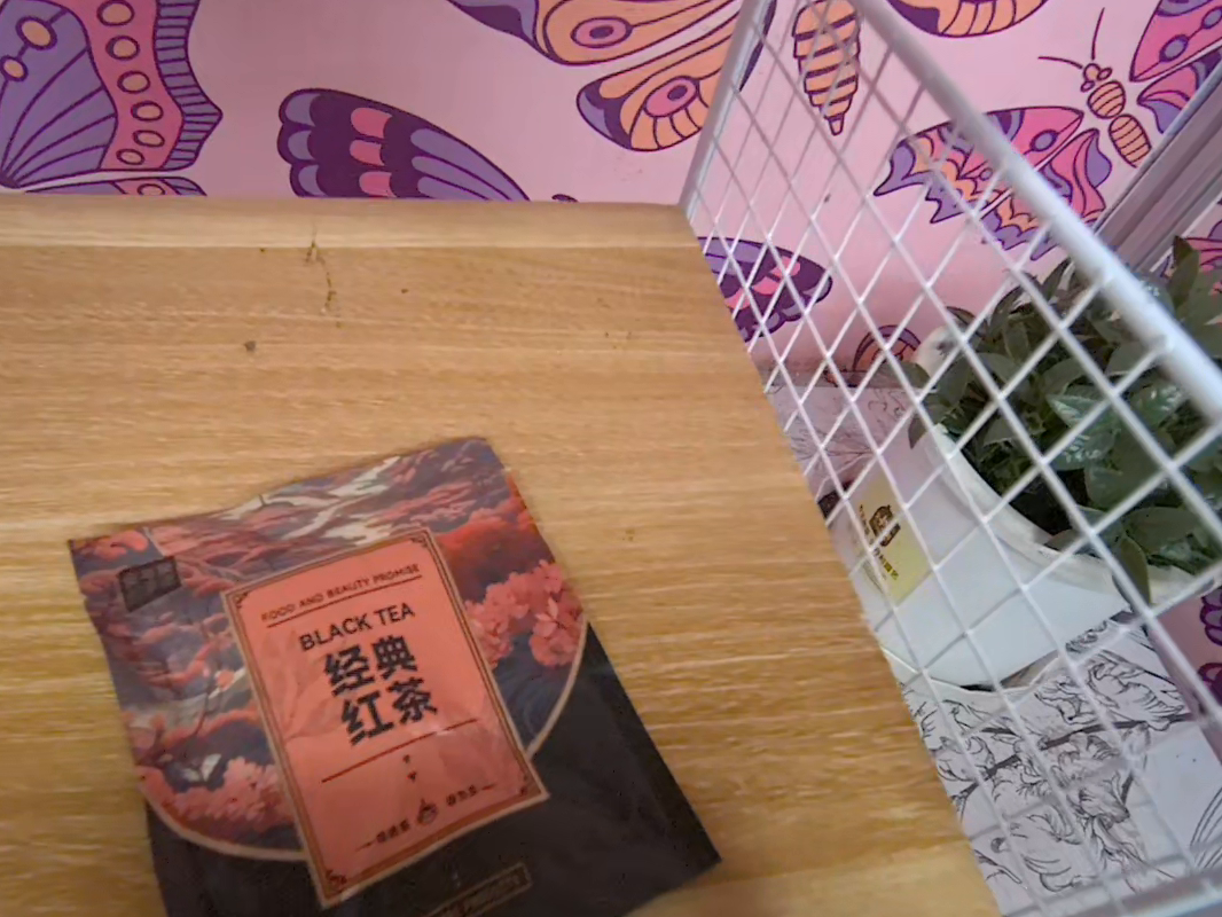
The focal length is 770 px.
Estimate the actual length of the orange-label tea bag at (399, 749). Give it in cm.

5.1 centimeters

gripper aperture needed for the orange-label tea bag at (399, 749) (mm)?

35 millimeters

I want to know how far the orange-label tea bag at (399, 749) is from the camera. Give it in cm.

12.1 centimeters

